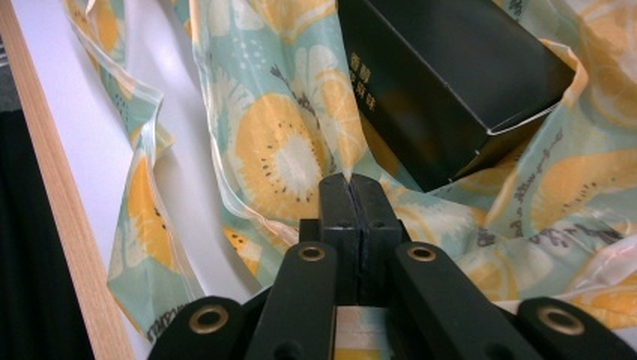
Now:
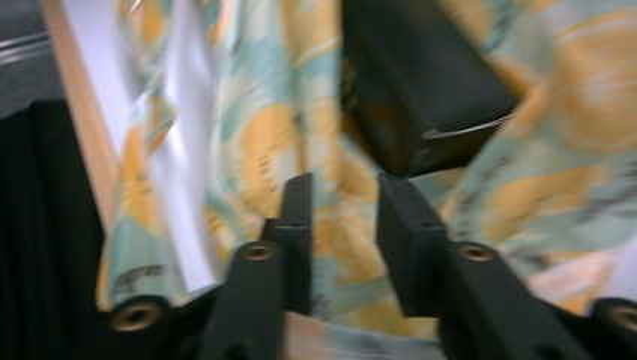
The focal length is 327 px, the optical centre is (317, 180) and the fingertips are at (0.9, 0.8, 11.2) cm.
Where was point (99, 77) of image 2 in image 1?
[54, 87]
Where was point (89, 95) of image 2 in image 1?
[43, 109]
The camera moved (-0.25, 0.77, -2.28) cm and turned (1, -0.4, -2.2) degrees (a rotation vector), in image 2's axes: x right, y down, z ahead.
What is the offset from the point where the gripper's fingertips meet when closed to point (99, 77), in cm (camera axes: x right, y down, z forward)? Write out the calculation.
In image 1: (54, 87)
Lens distortion: small
With the camera's turn undone = (54, 87) rotated by (-1, 0.4, 2.2) degrees = (63, 84)
Parallax in x = 63 - 99 = -36 px
Pixels from centre = 63 - 317 = -254 px
Depth = (focal length * move right - pixels from centre * move ahead) / parallax = (327 * (-0.25) - (-254) * (-2.28)) / (-36) = (-81.75 - 579.12) / (-36) = -660.87 / (-36) = 18.4 cm
Right of the camera: about -12.4 cm
Down from the camera: about -5.9 cm
Offset = (right, down, depth) - fingertips = (-12.4, -5.9, 18.4) - (0.9, 0.8, 11.2) = (-13.3, -6.7, 7.2) cm
Between the fingers? no
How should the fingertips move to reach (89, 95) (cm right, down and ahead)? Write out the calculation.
In image 1: (43, 109)
Lens distortion: small
With the camera's turn undone = (43, 109) rotated by (-1, 0.4, 2.2) degrees = (51, 105)
Parallax in x = 51 - 89 = -38 px
Pixels from centre = 51 - 317 = -266 px
Depth = (focal length * move right - pixels from centre * move ahead) / parallax = (327 * (-0.25) - (-266) * (-2.28)) / (-38) = (-81.75 - 606.48) / (-38) = -688.23 / (-38) = 18.1 cm
Right of the camera = (x - centre x) * depth / focal length = (89 - 317) * 18.1 / 327 = -12.6 cm
Down from the camera = (y - centre y) * depth / focal length = (95 - 180) * 18.1 / 327 = -4.7 cm
Offset = (right, down, depth) - fingertips = (-12.6, -4.7, 18.1) - (0.9, 0.8, 11.2) = (-13.5, -5.5, 6.9) cm
Between the fingers? no
